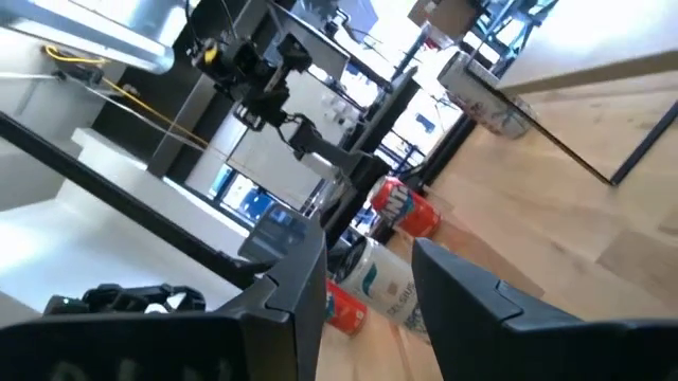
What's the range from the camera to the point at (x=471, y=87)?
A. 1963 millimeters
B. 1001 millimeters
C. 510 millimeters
C. 510 millimeters
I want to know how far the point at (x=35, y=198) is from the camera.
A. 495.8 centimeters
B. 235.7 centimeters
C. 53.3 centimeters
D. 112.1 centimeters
B. 235.7 centimeters
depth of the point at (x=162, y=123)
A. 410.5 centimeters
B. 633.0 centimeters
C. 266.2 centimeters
C. 266.2 centimeters
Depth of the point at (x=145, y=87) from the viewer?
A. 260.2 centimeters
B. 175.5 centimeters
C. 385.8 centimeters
A. 260.2 centimeters
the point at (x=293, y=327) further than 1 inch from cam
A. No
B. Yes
B. Yes
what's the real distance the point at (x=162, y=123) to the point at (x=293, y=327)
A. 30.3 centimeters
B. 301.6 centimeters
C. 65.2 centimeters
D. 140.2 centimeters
B. 301.6 centimeters
